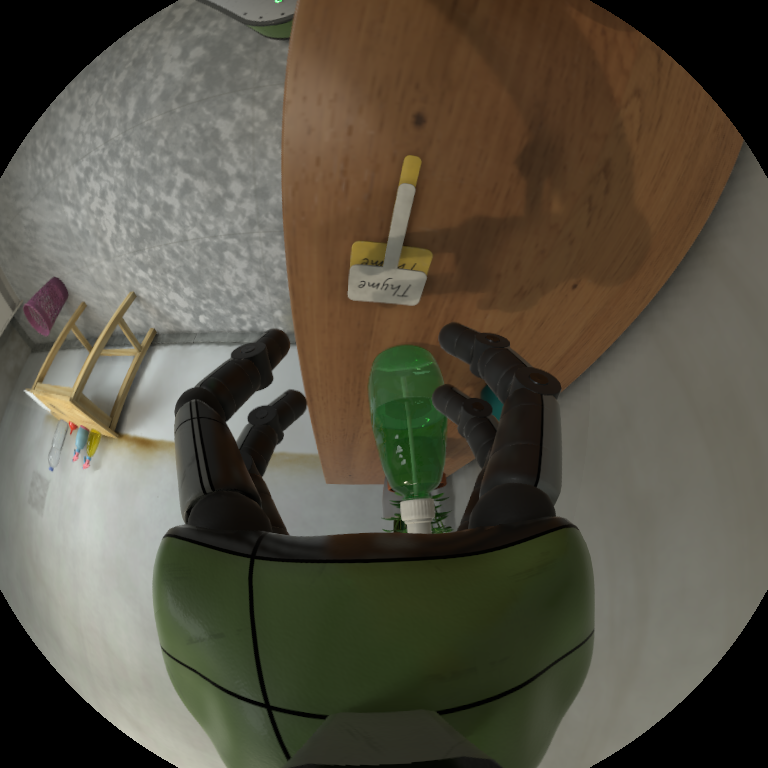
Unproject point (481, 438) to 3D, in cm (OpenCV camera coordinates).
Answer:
(4.3, 2.4, 11.0)

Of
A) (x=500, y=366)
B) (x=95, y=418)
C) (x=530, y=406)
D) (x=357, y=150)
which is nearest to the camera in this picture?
(x=530, y=406)

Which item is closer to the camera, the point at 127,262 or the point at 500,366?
the point at 500,366

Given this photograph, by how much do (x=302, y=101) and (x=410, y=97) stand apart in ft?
0.202

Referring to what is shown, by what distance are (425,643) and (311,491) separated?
1.069m

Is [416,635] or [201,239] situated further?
[201,239]

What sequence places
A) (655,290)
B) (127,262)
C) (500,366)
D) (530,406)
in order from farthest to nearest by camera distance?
(127,262)
(655,290)
(500,366)
(530,406)

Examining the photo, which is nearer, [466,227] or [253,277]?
[466,227]

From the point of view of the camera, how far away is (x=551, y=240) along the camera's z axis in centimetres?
16.3

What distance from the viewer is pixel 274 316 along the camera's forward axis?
1.257 m

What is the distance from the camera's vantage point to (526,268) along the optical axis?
190 mm

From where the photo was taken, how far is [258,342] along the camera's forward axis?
104 mm

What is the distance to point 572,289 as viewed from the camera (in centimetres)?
20.4

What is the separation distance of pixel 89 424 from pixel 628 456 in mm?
1909

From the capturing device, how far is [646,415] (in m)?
0.222

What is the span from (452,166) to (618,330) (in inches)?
12.20

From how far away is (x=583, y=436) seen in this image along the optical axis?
1.112 ft

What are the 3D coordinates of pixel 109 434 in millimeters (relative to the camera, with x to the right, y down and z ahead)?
(-1423, 262, 804)

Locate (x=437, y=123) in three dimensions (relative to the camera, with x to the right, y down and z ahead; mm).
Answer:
(32, -154, 98)

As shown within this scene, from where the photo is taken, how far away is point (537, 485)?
0.044 meters

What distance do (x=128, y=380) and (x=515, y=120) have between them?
5.749 feet

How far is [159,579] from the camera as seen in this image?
2.1 cm

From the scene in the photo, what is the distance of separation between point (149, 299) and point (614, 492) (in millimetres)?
1922
